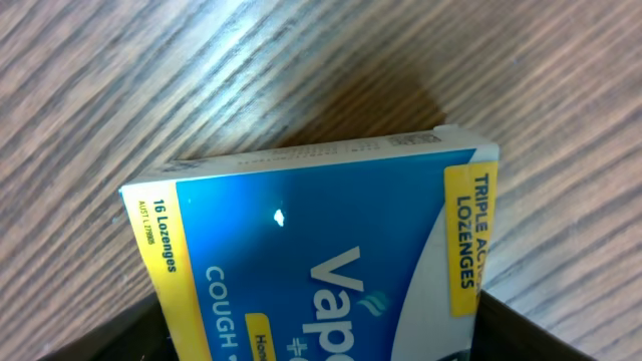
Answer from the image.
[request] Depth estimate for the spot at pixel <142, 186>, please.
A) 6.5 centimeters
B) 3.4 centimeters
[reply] A
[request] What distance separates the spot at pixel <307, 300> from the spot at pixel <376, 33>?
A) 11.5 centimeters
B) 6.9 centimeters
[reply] B
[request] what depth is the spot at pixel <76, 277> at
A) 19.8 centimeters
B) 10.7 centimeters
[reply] B
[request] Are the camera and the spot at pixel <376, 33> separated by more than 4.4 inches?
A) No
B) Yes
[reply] A
